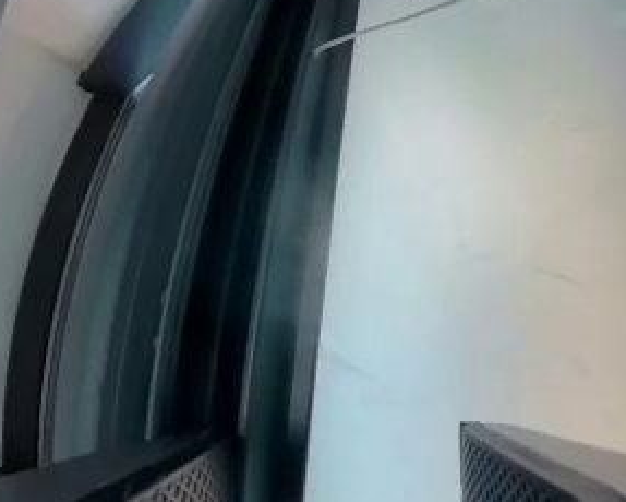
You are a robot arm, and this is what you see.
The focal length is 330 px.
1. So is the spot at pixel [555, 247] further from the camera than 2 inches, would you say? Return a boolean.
true
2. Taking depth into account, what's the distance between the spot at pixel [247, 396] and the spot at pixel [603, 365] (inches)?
5.0 inches
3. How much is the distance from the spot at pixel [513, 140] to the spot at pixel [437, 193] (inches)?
1.9 inches
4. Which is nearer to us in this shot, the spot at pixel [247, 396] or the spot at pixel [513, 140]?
the spot at pixel [247, 396]
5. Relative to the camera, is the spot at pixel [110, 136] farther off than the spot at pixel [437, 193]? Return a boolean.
true
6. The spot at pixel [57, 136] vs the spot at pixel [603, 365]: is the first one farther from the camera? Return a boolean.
true
